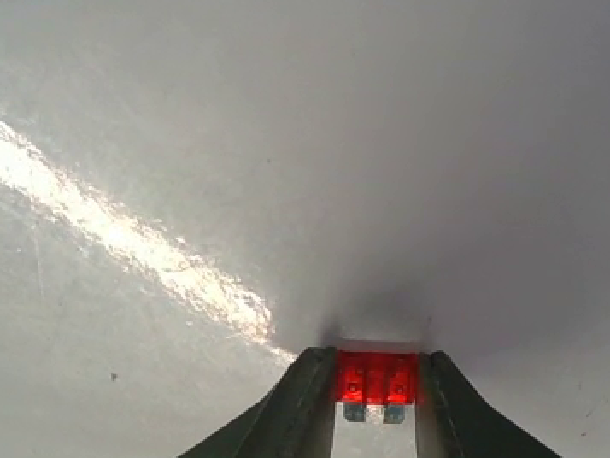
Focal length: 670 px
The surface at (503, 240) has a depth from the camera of 13.5 centimetres.
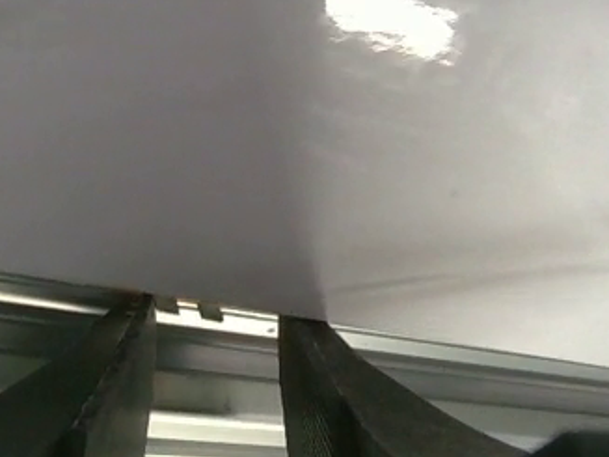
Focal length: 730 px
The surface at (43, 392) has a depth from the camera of 9.0 centimetres.
